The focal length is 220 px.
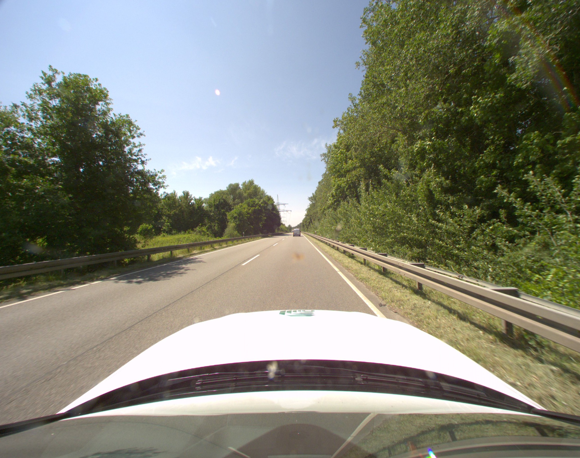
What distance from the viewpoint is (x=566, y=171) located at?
6.07 metres

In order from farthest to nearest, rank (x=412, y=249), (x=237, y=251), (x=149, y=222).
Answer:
(x=237, y=251) > (x=149, y=222) > (x=412, y=249)

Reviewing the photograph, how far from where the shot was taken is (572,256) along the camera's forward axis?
3.76 meters

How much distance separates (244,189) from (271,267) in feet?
201

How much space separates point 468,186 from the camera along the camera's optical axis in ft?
29.1

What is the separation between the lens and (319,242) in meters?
23.4

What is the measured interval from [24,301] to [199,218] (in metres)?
54.8

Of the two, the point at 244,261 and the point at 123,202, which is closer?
the point at 244,261

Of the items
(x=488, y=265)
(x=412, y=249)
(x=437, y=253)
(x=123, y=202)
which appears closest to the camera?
(x=488, y=265)

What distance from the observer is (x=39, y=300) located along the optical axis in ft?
16.6

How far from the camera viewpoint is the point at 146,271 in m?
8.55

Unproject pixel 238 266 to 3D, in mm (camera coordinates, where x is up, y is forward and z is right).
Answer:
(-1635, 9252, -2349)

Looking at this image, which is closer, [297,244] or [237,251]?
[237,251]

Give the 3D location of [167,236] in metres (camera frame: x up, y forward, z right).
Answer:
(-2.02, 48.88, -28.41)

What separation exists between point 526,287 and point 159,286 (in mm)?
8386

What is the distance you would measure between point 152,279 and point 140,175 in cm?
707

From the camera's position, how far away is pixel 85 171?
31.6ft

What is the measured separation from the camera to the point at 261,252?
49.9 ft

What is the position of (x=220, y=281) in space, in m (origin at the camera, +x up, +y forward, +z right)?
(-1.59, 6.50, -2.20)

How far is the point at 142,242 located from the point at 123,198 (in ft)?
10.1

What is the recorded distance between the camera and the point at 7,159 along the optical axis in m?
6.74

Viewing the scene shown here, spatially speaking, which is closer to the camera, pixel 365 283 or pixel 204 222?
pixel 365 283

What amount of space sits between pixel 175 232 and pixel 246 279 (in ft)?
172
